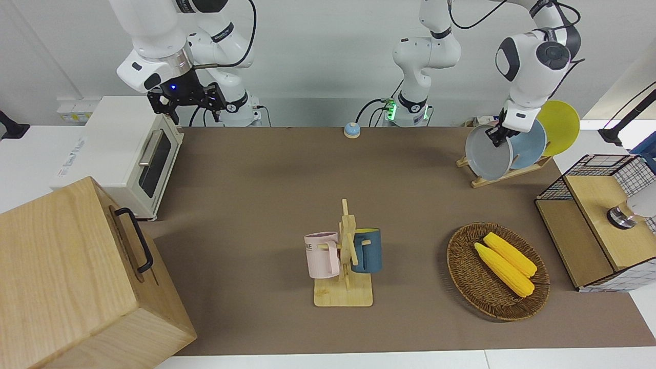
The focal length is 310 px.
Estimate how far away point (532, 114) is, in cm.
78.8
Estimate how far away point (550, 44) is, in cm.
68.9
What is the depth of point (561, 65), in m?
0.68
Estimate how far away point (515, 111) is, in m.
0.80
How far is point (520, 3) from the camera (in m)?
0.83
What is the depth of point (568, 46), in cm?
74.3
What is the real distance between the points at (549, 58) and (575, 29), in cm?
15.2
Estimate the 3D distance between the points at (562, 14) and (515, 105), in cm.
24.0
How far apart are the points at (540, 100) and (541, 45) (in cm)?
13.0
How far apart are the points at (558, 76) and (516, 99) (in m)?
0.10
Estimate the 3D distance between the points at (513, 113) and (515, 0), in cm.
30.6
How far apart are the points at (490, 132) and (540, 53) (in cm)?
26.7
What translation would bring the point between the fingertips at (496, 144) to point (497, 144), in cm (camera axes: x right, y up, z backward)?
-1.0, -0.3, 2.2
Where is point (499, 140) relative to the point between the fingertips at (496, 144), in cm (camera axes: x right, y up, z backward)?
-1.6, 0.5, 4.6
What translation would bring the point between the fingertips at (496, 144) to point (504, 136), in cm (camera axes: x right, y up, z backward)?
-2.1, 1.4, 7.8
